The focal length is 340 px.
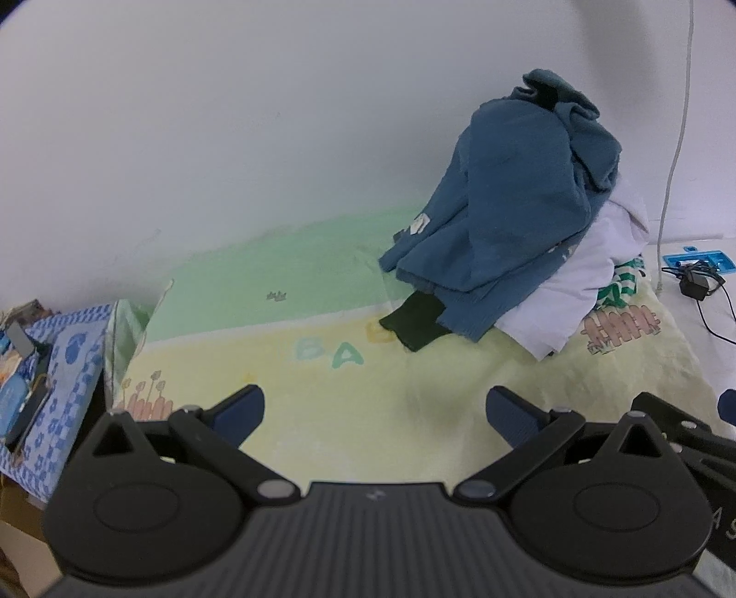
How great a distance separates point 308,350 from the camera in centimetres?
40.4

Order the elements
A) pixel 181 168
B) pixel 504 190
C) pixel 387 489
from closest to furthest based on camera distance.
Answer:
pixel 387 489 < pixel 504 190 < pixel 181 168

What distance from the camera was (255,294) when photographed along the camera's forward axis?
49.3 centimetres

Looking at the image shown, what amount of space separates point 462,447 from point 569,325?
178 millimetres

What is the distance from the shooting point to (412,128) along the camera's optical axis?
1.630ft

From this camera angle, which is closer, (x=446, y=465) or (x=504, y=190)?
(x=446, y=465)

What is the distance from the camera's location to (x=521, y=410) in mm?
112

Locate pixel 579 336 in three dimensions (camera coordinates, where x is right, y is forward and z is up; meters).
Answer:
(0.234, 0.350, -0.033)

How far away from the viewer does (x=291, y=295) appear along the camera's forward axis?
18.86 inches

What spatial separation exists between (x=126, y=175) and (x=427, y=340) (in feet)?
1.994

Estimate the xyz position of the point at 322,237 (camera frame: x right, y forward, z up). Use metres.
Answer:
(-0.093, 0.567, 0.119)

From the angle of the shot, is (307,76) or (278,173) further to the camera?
(278,173)

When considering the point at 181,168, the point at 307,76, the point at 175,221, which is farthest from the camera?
the point at 175,221

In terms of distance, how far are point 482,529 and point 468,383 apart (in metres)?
0.302

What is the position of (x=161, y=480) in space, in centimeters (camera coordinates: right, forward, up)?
(-4.5, 5.4, -3.6)

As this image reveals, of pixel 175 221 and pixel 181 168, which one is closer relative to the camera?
pixel 181 168

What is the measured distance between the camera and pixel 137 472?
0.179 ft

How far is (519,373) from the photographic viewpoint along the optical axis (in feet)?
1.096

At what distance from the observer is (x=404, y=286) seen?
458mm

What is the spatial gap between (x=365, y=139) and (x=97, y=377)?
2.061 ft

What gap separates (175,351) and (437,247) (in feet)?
1.265

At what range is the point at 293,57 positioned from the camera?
15.82 inches

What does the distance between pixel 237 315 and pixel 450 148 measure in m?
0.430
